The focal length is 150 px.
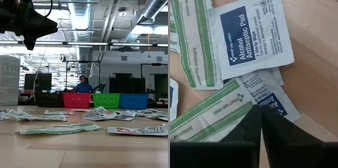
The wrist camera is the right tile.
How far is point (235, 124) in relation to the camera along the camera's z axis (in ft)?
0.384

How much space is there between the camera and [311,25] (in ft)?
0.308

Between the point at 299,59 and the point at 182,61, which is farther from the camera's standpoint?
the point at 182,61

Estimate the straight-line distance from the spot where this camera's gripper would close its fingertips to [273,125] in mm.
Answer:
35

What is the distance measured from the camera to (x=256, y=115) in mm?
85

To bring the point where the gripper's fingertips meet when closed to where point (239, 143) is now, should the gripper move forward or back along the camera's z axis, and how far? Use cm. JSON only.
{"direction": "back", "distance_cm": 7.4}

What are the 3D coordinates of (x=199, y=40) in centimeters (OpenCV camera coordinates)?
(-4.2, -3.3, 11.4)

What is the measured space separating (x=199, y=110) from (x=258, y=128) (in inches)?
2.80

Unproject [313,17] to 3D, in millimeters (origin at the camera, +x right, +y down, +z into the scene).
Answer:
(36, -40, 93)

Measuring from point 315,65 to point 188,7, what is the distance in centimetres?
10.0

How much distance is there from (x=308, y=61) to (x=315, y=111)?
0.108 ft

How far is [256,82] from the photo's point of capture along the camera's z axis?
0.107m

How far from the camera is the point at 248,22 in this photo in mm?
101

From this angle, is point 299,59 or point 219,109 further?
point 219,109

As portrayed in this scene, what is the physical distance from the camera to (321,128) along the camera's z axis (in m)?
0.102

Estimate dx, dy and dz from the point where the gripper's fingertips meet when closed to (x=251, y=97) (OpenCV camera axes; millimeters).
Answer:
(-7, -10, 0)

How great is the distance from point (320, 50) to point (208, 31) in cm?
7.8

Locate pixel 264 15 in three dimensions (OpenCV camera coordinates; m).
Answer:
(0.007, -0.044, 0.098)

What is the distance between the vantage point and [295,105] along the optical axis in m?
0.104

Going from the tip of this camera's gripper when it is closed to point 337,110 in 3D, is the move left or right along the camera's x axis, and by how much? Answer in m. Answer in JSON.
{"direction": "right", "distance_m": 0.047}

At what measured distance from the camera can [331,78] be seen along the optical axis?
9.6 centimetres

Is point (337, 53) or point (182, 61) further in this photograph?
point (182, 61)

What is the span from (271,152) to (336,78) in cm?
5.9

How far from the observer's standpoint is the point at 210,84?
117mm
